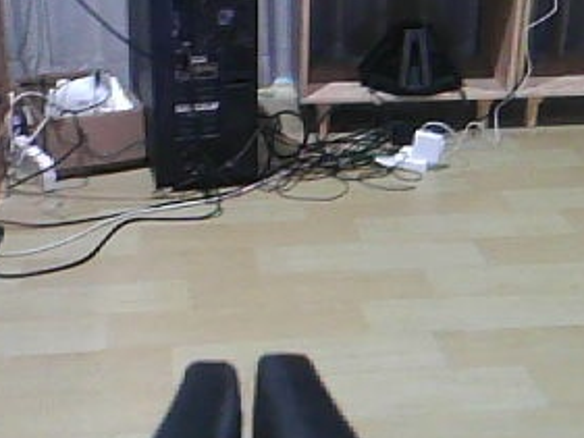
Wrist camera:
The spot at pixel (256, 358) and the spot at pixel (88, 92): which of them is farther from the lens?
=> The spot at pixel (88, 92).
How far from the camera would you say the spot at pixel (346, 231) is in feet?
=> 7.6 ft.
distance camera the spot at pixel (152, 272)
(in feet)
=> 7.0 ft.
Can you see whether the spot at pixel (63, 256) or the spot at pixel (117, 162) is farther from the camera?
=> The spot at pixel (117, 162).
In this picture, how far from the camera is the spot at pixel (481, 405) in feet?
=> 5.7 ft.
